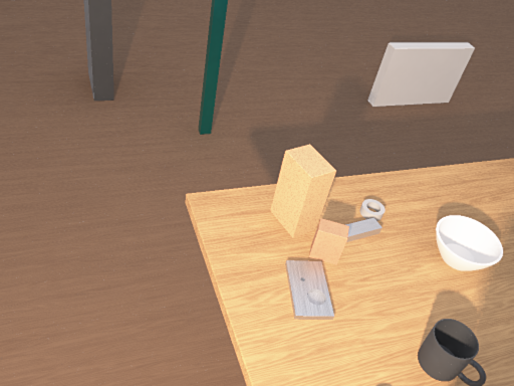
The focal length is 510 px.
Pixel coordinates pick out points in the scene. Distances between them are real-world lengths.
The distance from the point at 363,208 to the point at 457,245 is 21.6 centimeters.
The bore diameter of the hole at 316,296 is 3.6 centimeters.
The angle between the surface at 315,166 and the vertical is 90°.
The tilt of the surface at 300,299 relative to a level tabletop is 0°.
